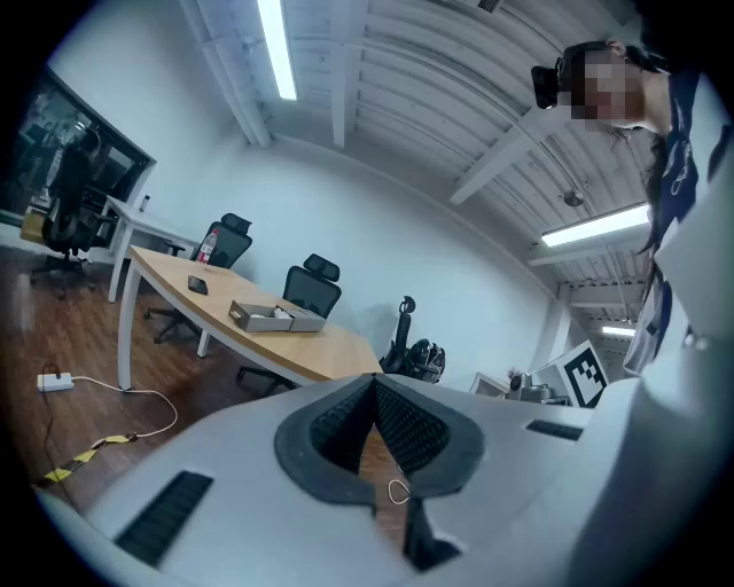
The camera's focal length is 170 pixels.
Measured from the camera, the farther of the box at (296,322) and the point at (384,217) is the point at (384,217).
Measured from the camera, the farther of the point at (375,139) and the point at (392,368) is the point at (375,139).
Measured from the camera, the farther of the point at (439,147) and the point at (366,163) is the point at (366,163).
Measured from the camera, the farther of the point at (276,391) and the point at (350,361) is the point at (276,391).
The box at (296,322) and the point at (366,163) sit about 2.3 metres from each other.
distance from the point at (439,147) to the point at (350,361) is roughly 2.4 metres
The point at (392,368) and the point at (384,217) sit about 1.8 metres from each other.
